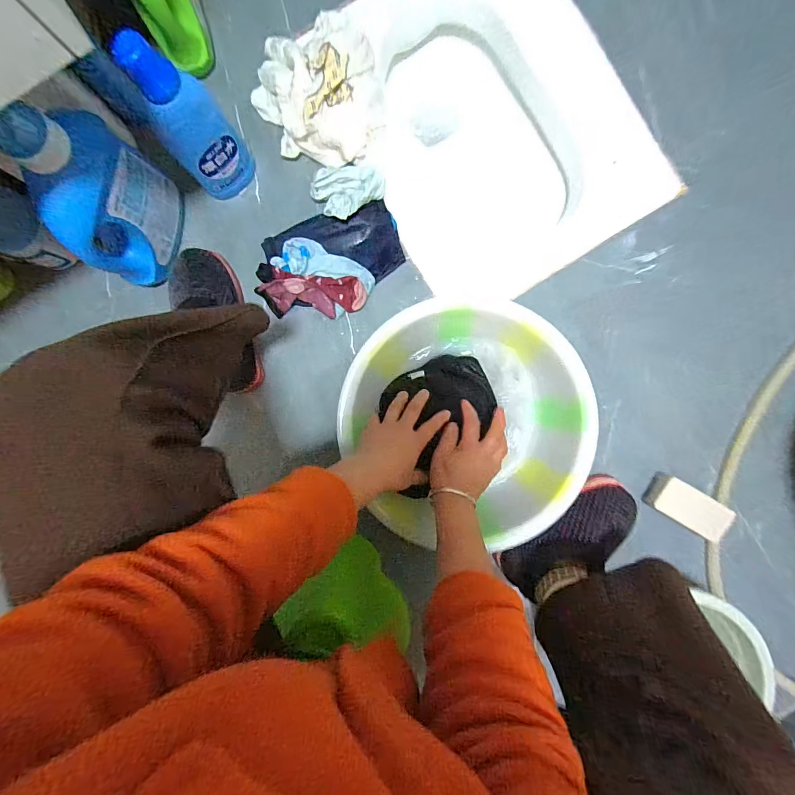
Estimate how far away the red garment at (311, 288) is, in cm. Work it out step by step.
Edge pixels: (255, 288), (364, 304)
Actual size ≈ 17.7 cm
Size in the image = sqrt((364 - 255)^2 + (304 - 288)^2) = 110 px
Focal length ≈ 390 px
Distance = focal length * actual size / size in the image = 390 * 17.7 / 110 = 62.8 cm
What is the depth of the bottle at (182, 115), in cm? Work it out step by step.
Edge pixels: (125, 29), (234, 197)
Actual size ≈ 26.8 cm
Size in the image = sqrt((234 - 125)^2 + (197 - 29)^2) = 200 px
Distance = focal length * actual size / size in the image = 390 * 26.8 / 200 = 52.3 cm
